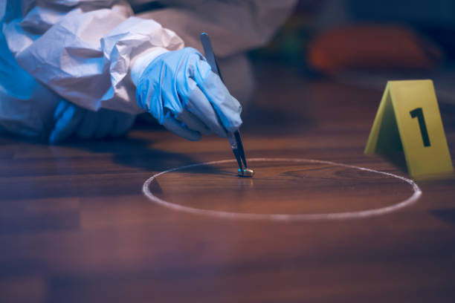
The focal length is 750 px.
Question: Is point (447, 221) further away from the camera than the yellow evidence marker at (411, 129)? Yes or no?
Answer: no

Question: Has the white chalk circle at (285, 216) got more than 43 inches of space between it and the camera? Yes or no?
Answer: no

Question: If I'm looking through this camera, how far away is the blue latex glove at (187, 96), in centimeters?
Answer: 69.7 centimeters

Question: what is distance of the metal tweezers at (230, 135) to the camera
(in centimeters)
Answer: 71.5 centimeters

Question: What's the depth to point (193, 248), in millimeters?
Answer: 559 millimeters

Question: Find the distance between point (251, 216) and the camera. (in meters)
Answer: 0.614 meters

